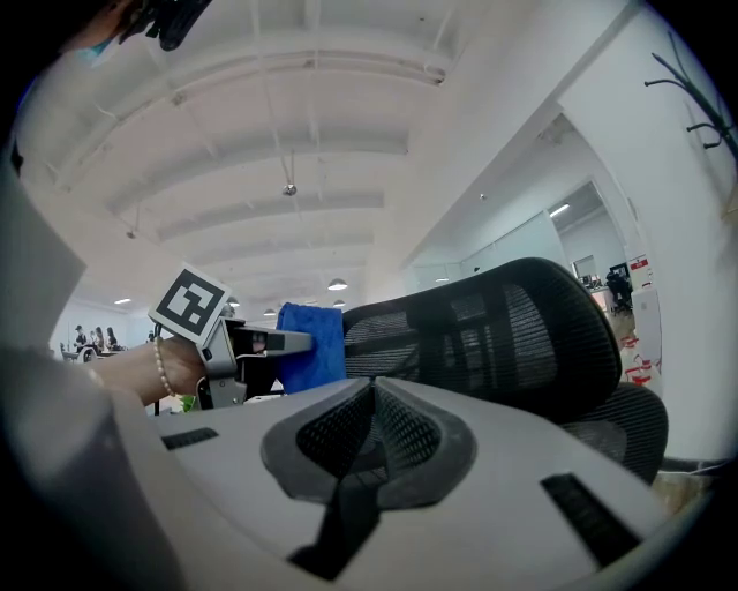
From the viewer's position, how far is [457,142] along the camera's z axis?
1.27 m

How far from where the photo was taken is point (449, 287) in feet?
0.71

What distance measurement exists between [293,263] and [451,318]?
18.221 feet

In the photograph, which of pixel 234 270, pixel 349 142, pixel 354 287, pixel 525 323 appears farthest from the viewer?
pixel 354 287

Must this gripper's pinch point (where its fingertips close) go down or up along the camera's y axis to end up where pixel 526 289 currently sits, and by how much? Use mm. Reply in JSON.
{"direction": "up", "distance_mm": 58}

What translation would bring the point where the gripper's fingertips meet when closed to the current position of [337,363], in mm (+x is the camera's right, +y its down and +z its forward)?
(-46, 46, 132)

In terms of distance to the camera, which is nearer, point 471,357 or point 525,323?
point 525,323

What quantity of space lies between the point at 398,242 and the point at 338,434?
328.9 cm

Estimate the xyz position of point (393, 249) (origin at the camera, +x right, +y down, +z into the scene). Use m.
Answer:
(0.397, -0.904, 3.463)

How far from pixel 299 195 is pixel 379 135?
1.81 meters

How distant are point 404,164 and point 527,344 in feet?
10.27

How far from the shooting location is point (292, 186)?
5.959ft

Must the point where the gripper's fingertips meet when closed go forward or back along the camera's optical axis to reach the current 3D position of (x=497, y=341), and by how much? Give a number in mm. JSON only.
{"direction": "forward", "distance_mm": 34}

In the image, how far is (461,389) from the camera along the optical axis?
156 millimetres

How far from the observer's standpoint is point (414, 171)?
2148 millimetres

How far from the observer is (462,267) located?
4149mm

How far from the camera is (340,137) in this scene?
1.95m

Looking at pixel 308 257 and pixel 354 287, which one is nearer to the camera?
pixel 308 257

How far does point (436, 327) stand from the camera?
20.2 centimetres

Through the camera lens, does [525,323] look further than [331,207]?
No

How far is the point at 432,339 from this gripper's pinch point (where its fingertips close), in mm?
119

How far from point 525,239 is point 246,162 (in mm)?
4554

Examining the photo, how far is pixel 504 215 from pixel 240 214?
202.22 inches

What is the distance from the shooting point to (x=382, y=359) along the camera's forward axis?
225 mm

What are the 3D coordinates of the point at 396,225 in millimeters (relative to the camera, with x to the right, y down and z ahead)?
(413, -1298, 3151)

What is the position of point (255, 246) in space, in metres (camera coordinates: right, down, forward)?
(-3.086, -1.247, 3.941)

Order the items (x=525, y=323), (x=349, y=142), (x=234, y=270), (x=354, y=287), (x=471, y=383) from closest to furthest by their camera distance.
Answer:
(x=525, y=323) → (x=471, y=383) → (x=349, y=142) → (x=234, y=270) → (x=354, y=287)
